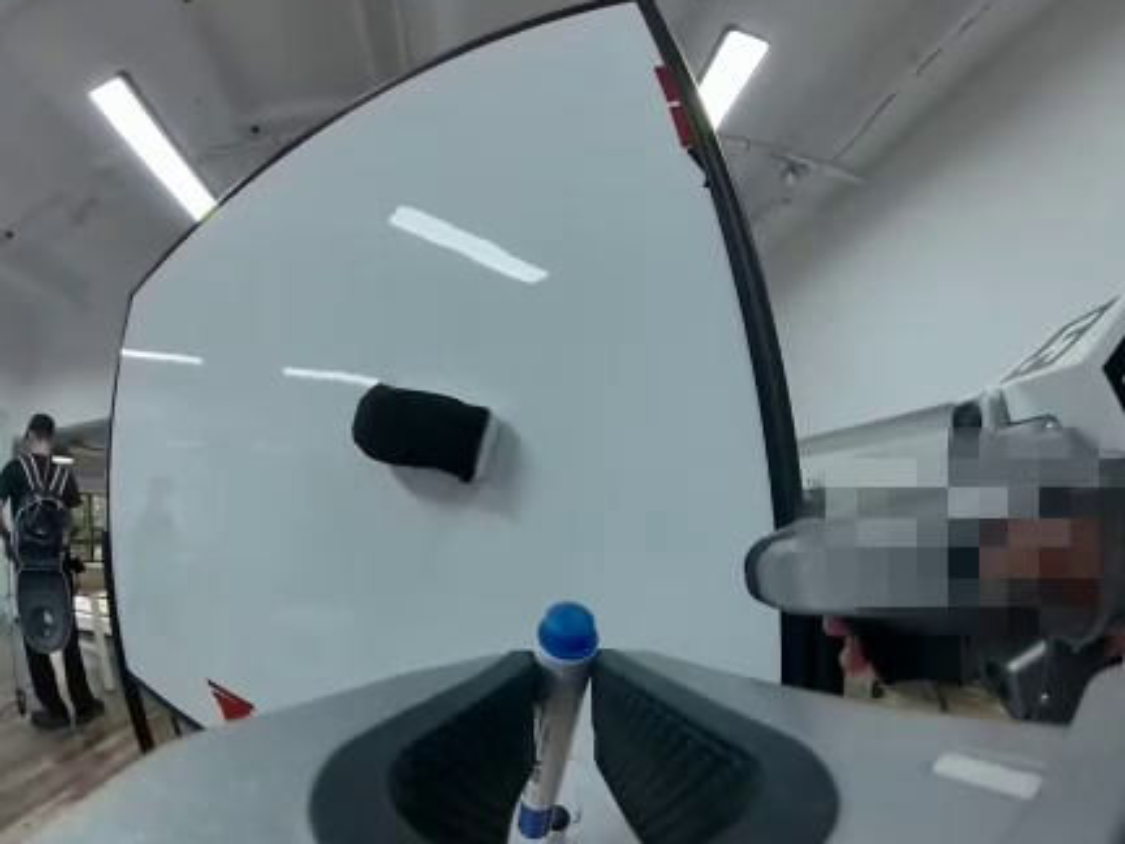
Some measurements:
Can you estimate how wide the dark eraser actually is in inches? -> 2.2
